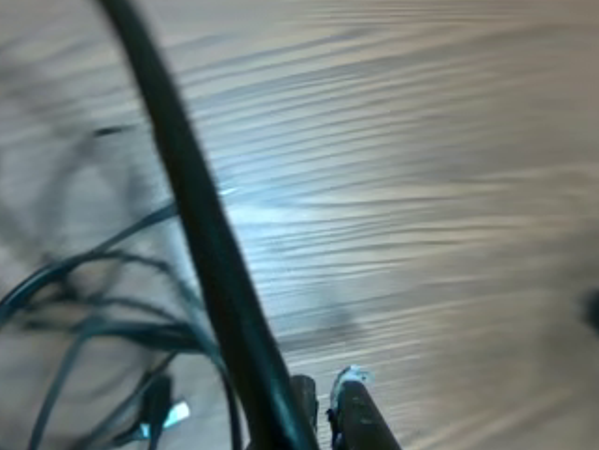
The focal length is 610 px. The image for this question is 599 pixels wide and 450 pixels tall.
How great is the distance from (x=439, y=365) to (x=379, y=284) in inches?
2.73

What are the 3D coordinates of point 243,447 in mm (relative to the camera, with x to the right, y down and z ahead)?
(-33, 134, 376)

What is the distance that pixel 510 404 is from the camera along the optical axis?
1.399 ft

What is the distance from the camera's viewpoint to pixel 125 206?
0.378m

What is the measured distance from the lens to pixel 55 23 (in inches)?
15.02

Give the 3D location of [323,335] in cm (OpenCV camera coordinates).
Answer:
(1.6, 7.1, 39.9)

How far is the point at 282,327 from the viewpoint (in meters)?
0.392

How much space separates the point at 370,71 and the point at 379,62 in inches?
0.43

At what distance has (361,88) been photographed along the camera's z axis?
431 mm

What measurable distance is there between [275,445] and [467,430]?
382 millimetres

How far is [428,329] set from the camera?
1.372 ft

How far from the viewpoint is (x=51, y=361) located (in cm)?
35.5

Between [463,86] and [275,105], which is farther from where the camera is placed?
[463,86]

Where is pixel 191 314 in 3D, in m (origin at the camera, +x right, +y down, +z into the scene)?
(-0.066, 0.054, 0.378)

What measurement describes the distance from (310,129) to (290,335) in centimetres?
13.8

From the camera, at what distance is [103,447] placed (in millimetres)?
356

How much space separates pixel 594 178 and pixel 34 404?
1.398ft

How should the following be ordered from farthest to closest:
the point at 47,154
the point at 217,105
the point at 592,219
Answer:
the point at 592,219 > the point at 217,105 > the point at 47,154

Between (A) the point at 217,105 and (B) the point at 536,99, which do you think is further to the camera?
(B) the point at 536,99

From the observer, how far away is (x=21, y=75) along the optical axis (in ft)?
1.221

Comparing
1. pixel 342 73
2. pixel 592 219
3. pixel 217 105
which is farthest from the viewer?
pixel 592 219

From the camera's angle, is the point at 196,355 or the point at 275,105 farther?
the point at 275,105

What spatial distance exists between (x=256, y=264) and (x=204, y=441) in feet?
0.361
